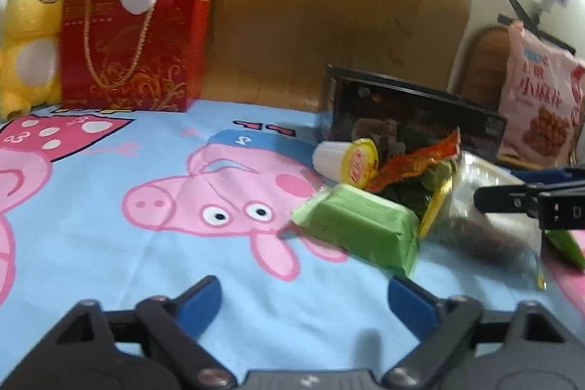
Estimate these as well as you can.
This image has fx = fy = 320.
<question>In a horizontally flipped copy of this image, which side of the green snack at pixel x=374, y=229 would the pink pack at pixel x=545, y=86 be on, left or right?
[A] right [B] left</question>
<answer>B</answer>
<question>To drag a cursor across this photo from the green snack at pixel x=374, y=229 to the pink pack at pixel x=545, y=86, which way would you move the mouse, left or right?
[A] left [B] right</question>
<answer>B</answer>
